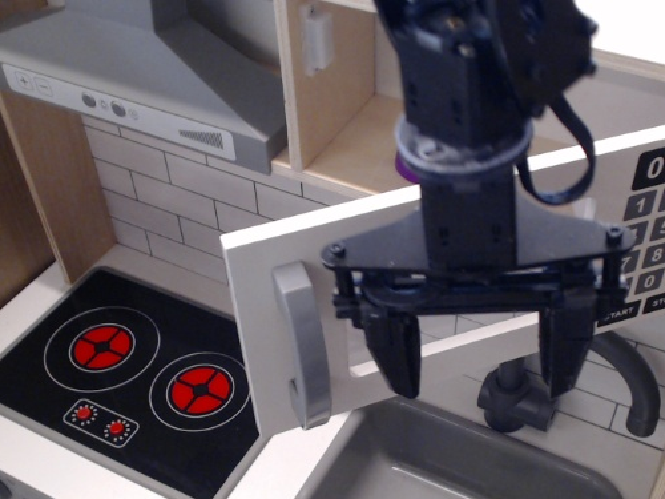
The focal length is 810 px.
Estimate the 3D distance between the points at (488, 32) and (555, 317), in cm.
10.2
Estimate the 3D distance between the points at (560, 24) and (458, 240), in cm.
7.1
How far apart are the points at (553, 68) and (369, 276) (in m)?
0.10
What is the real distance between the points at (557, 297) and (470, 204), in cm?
5.2
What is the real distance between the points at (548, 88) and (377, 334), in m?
0.10
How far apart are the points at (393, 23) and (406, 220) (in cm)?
7.6
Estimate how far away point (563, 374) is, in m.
0.29
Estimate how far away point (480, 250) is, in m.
0.26
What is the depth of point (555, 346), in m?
0.28
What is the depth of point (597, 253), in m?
0.26
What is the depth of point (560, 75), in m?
0.22
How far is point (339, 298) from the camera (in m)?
0.29
